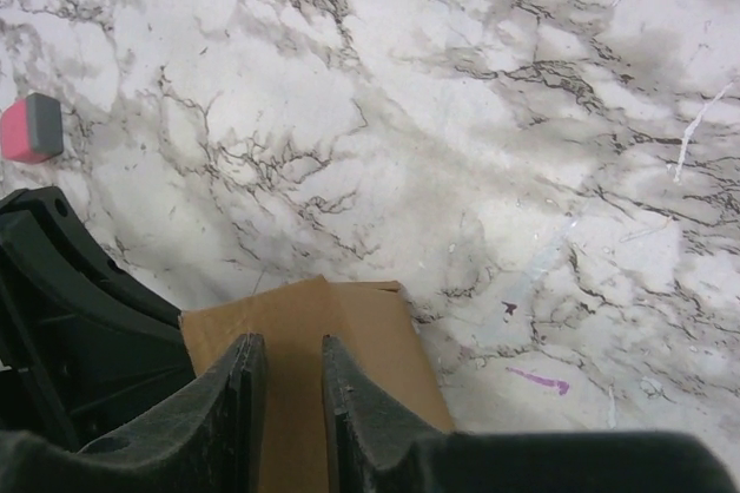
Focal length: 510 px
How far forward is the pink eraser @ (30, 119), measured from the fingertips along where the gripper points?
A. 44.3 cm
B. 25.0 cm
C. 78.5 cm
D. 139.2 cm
B. 25.0 cm
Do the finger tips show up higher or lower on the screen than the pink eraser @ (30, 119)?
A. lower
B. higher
A. lower
